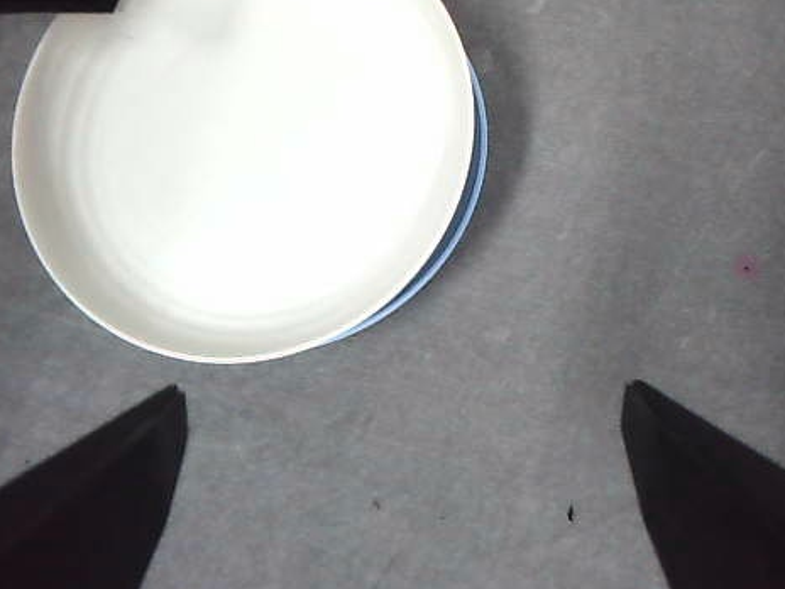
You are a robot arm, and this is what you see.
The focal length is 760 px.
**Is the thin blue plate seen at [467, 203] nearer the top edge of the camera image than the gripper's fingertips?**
yes

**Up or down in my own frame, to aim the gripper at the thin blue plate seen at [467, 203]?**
down

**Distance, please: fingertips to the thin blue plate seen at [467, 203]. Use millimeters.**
about 228 millimeters

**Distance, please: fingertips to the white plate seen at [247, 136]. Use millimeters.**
about 269 millimeters

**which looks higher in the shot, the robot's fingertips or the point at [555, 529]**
the robot's fingertips

